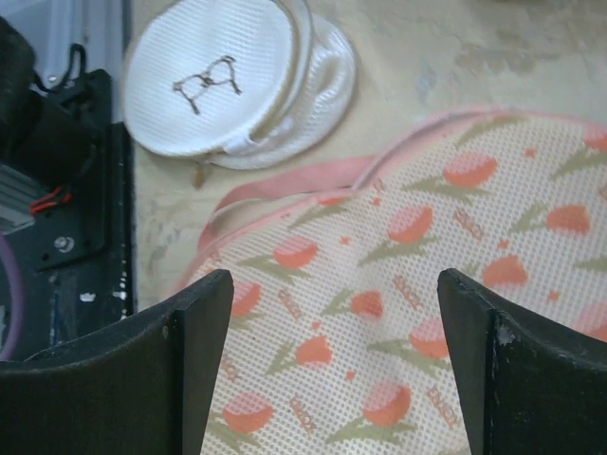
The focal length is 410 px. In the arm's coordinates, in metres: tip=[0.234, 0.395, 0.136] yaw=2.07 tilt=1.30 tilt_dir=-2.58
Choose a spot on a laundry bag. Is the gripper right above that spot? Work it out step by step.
Laundry bag: pixel (240, 76)
Spot straight below the gripper: (379, 325)
Offset right in the picture ≈ -0.102 m
Offset up in the picture ≈ 0.202 m
Picture right, in the arm's axes = (cos(yaw), sin(yaw)) = (cos(2.07), sin(2.07)) = (-0.479, 0.878)
Picture up, in the arm's axes = (-sin(yaw), cos(yaw)) = (-0.878, -0.479)
Move = offset right × picture right + offset up × picture up = -0.102 × (-0.479, 0.878) + 0.202 × (-0.878, -0.479) = (-0.128, -0.186) m
Target = tip + move = (0.234, 0.395) + (-0.128, -0.186) = (0.106, 0.209) m
Distance to move = √((-0.128)² + (-0.186)²) = 0.226 m
Lined up (within 0.02 m)? 0.226 ≥ 0.02, so no
